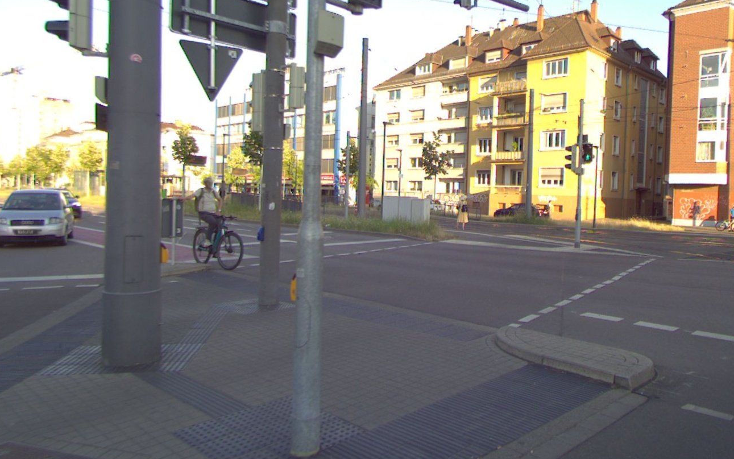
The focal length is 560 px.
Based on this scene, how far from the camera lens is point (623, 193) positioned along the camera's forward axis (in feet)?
177

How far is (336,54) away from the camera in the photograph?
3.29m

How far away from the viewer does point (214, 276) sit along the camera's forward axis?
34.2ft

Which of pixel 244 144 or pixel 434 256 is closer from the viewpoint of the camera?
pixel 434 256

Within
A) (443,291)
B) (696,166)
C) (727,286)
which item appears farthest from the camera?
(696,166)

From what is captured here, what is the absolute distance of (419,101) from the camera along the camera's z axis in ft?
219

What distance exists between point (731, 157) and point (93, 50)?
154 feet

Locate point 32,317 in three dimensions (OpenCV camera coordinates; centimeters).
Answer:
(-401, 101, 716)

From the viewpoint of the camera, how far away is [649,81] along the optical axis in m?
56.4

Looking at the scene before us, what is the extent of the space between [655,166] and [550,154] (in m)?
15.8

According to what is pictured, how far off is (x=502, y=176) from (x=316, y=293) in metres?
52.0

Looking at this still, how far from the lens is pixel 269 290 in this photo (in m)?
7.93

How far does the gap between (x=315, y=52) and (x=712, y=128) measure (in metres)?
47.0

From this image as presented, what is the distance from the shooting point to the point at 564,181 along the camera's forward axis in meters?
50.2

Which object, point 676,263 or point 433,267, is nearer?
point 433,267

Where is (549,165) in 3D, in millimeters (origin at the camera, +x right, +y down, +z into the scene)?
(17034, -5740, 51232)

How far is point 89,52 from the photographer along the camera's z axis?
511cm

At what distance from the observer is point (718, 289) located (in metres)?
9.52

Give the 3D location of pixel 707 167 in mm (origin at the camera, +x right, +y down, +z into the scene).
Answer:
(26228, -4573, 41469)

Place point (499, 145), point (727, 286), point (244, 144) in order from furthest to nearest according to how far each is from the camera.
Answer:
point (499, 145) > point (244, 144) > point (727, 286)

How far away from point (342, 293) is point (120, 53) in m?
4.76

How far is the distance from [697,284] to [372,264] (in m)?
6.37

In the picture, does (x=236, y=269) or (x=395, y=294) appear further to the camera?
(x=236, y=269)
